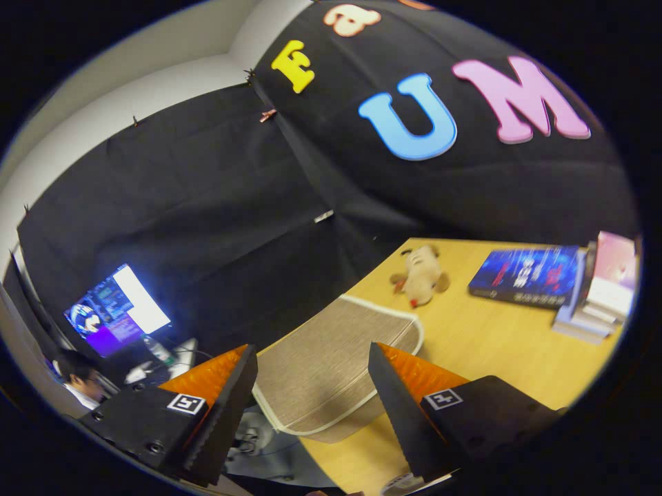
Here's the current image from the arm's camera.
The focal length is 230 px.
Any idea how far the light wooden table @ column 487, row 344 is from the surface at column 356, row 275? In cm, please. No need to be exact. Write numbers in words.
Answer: Ninety-four centimetres
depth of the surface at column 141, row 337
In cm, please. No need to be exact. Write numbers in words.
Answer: Fifty-six centimetres
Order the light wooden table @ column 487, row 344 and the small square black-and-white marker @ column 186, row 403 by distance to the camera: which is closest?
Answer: The small square black-and-white marker
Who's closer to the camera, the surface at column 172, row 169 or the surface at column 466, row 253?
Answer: The surface at column 466, row 253
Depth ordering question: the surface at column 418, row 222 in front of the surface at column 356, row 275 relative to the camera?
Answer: Yep
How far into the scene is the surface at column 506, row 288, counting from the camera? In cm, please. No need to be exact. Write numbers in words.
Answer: Thirty-eight centimetres
